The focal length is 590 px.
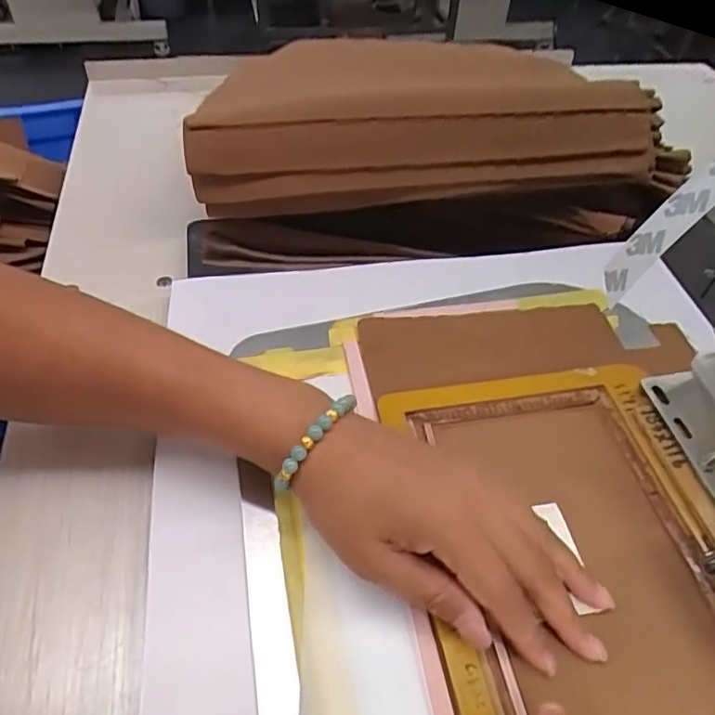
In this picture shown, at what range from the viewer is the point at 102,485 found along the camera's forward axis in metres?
0.334

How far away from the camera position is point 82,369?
0.955 feet

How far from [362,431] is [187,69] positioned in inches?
22.36

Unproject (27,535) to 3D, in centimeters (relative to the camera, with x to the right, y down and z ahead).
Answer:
(-17.9, 9.6, 31.9)

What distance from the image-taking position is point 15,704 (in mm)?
270

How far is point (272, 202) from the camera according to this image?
47.1 cm

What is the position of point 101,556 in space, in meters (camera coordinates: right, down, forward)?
(-0.133, 0.104, 0.307)

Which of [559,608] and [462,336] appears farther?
[462,336]

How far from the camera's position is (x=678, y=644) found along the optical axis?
0.287 meters

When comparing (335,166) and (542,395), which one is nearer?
(542,395)

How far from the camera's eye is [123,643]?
0.928 ft

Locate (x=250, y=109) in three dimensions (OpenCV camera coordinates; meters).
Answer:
(-0.082, -0.191, 0.453)

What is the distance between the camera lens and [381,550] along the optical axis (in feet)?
0.868

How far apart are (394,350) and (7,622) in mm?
260

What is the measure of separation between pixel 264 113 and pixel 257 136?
1.9cm

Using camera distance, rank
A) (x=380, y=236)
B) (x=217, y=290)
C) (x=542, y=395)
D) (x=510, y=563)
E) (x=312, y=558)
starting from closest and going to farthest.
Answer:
(x=510, y=563) < (x=312, y=558) < (x=542, y=395) < (x=217, y=290) < (x=380, y=236)

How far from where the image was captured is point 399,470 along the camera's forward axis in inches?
10.79

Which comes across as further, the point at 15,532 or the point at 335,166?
the point at 335,166

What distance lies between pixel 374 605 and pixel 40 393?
0.198 metres

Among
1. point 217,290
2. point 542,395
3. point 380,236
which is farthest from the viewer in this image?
point 380,236

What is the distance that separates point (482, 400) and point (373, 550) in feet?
0.464

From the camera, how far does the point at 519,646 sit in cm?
26.3

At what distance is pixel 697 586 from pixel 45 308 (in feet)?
1.202
